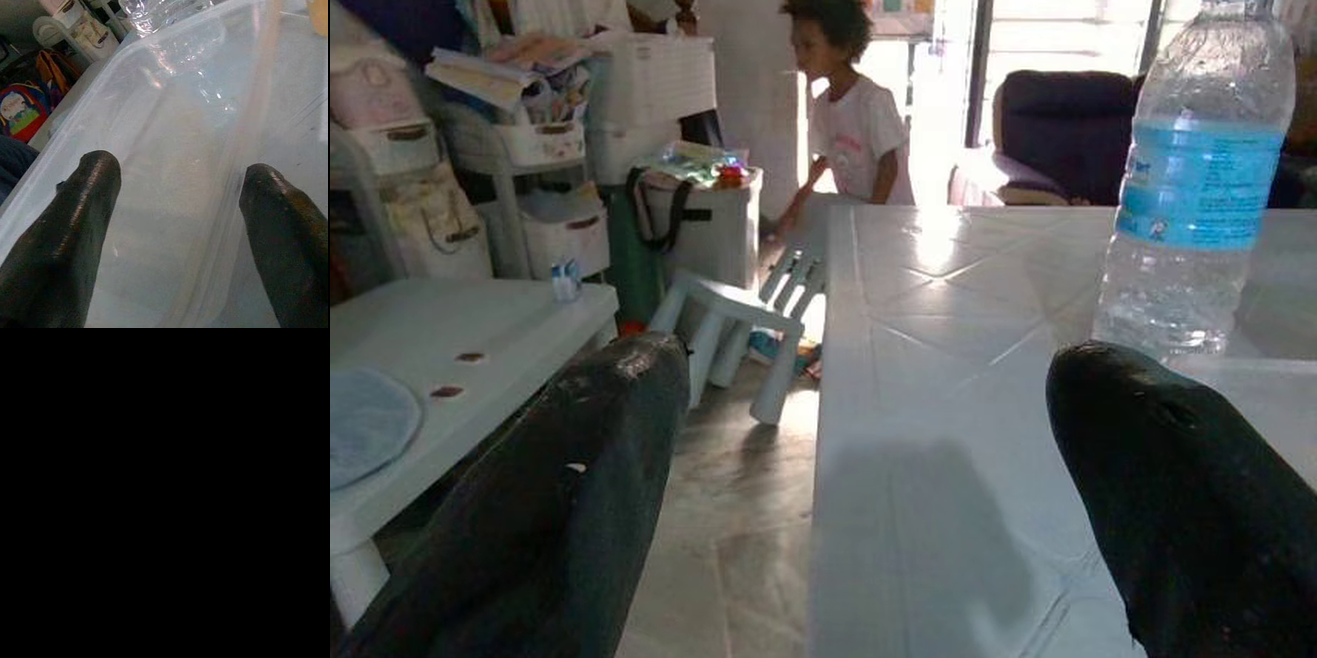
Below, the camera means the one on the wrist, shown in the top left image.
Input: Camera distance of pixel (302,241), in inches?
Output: 2.5 in.
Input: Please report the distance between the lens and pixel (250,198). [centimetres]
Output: 9.3 cm.
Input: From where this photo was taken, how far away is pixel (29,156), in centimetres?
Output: 90.2 cm.
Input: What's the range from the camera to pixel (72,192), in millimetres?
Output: 71 mm.
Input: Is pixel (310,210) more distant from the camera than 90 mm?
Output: No.
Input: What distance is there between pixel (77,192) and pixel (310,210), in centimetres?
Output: 5.9 cm.
